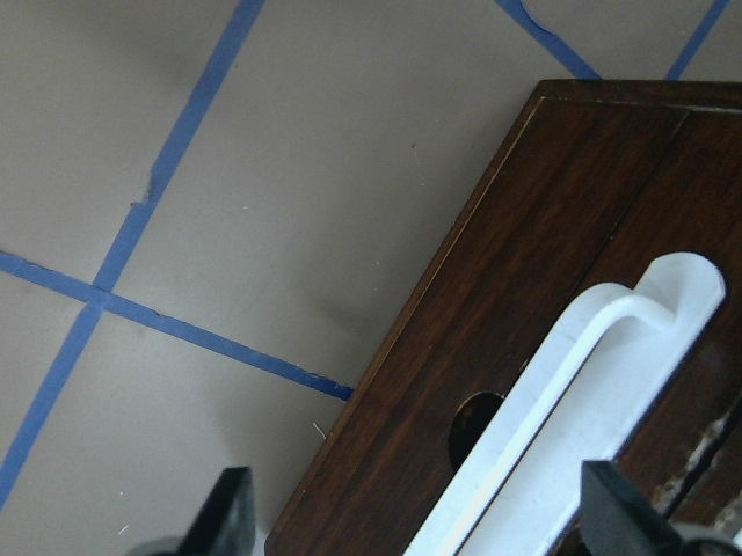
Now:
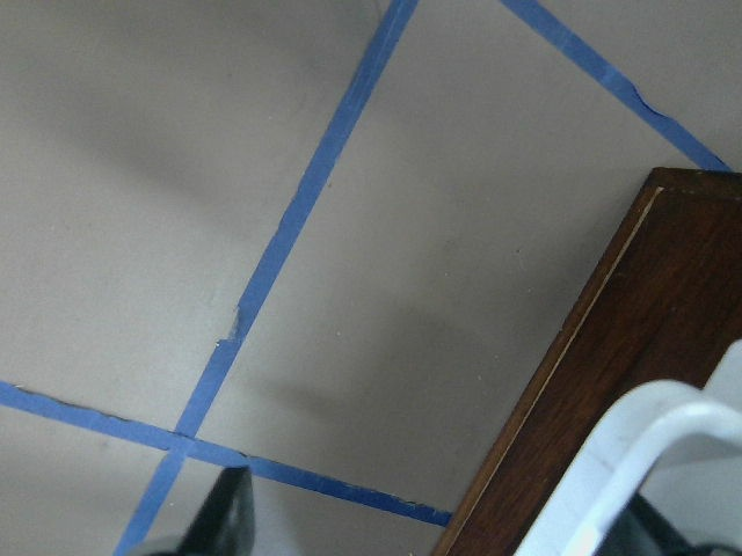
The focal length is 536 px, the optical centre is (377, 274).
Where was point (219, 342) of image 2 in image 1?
[134, 204]
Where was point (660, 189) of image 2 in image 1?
[542, 98]
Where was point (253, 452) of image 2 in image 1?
[166, 312]
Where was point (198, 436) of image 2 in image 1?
[115, 291]
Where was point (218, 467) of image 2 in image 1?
[133, 322]
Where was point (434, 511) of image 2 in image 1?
[335, 384]
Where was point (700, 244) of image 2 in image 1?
[562, 139]
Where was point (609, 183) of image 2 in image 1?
[498, 91]
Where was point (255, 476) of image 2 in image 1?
[168, 335]
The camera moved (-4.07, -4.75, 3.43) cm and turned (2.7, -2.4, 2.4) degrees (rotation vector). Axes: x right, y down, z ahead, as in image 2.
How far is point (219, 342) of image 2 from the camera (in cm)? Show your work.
Same point in image 1: (134, 204)
Lens distortion: small
Without the rotation = (134, 204) rotated by (-2.7, 2.4, -2.4) degrees = (159, 240)
Disparity in y = 240 - 342 = -102 px
Pixels from centre = 240 - 274 = -34 px
Depth = (focal length * move down - pixels from centre * move ahead) / disparity = (536 * (-4.75) - (-34) * 3.43) / (-102) = (-2546 - (-116.62)) / (-102) = -2429.38 / (-102) = 23.8 cm
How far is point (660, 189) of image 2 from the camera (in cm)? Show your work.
Same point in image 1: (542, 98)
Lens distortion: small
Without the rotation = (542, 98) rotated by (-2.7, 2.4, -2.4) degrees = (557, 116)
Disparity in x = 557 - 660 = -103 px
Pixels from centre = 557 - 377 = 180 px
Depth = (focal length * move right - pixels from centre * move ahead) / disparity = (536 * (-4.07) - 180 * 3.43) / (-103) = (-2181.52 - 617.4) / (-103) = -2798.92 / (-103) = 27.2 cm
